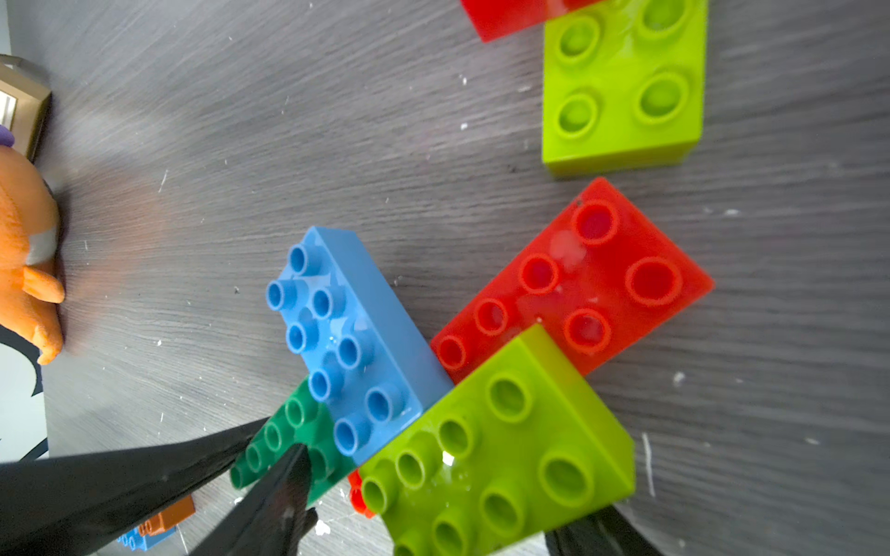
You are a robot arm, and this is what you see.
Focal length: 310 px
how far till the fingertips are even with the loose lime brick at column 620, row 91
20 mm.

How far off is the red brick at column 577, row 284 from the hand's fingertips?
64 mm.

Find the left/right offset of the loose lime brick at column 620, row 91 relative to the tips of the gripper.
Right by 44 mm.

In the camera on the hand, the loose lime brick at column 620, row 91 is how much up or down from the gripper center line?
Up by 92 mm.

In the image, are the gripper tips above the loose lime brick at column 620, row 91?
No.

